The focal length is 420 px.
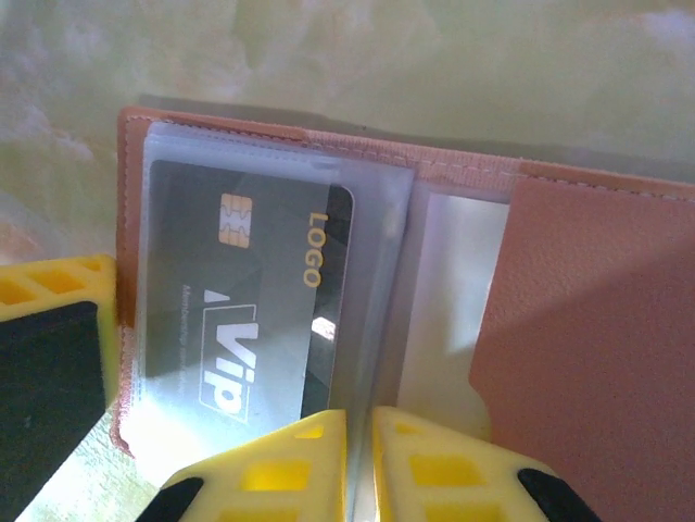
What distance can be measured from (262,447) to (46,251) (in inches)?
4.69

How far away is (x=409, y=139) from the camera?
8.6 centimetres

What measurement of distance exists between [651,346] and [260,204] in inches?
3.09

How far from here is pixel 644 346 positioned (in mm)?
70

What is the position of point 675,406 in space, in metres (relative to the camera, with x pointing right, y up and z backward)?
(0.054, -0.024, -0.070)

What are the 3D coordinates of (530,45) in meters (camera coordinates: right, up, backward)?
(0.032, 0.039, -0.075)

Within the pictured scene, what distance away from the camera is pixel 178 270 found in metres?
0.107

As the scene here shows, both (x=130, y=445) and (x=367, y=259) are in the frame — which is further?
(x=130, y=445)

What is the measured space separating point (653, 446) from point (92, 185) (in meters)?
0.153

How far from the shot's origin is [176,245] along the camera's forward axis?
10.6cm

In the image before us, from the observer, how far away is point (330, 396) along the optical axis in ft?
0.312

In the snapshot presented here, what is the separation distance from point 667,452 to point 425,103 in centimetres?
7.6

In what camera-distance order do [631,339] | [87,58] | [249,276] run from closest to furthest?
[631,339] < [249,276] < [87,58]

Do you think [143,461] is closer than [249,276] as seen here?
No

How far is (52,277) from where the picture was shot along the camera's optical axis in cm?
10.1

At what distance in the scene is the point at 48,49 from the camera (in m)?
0.129

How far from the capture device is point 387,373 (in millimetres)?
92

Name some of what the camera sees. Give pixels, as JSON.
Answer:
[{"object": "clear sleeve", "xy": [380, 196]}]
